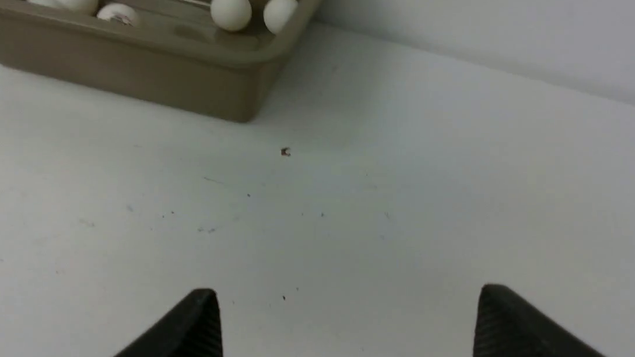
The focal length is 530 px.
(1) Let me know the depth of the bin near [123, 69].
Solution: 43.2cm
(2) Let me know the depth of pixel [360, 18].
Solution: 57.0cm
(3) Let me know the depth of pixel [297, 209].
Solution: 42.2cm
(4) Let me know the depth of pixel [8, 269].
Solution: 36.9cm
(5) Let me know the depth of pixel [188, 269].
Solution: 37.6cm
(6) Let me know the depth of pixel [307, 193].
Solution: 43.5cm
